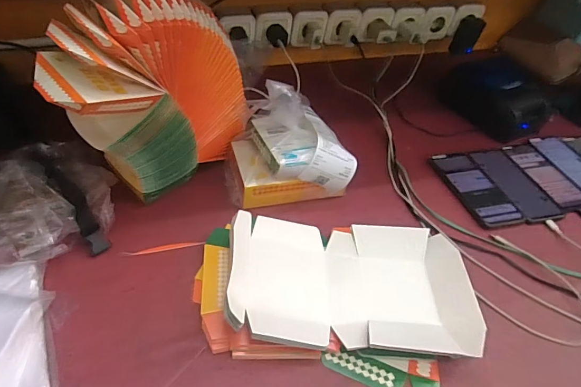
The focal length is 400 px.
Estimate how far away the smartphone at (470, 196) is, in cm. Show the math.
Edge pixels: (428, 160), (524, 221)
Physical size across the view ≈ 19.8 cm
Size in pixels = √((524 − 428)² + (221 − 160)²) = 114 px
Depth = focal length × physical size ÷ size in pixels = 400 × 19.8 ÷ 114 = 69.5 cm
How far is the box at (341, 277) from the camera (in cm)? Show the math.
Edge pixels: (225, 298), (486, 324)
Physical size across the view ≈ 34.2 cm
Size in pixels = √((486 − 225)² + (324 − 298)²) = 262 px
Depth = focal length × physical size ÷ size in pixels = 400 × 34.2 ÷ 262 = 52.2 cm
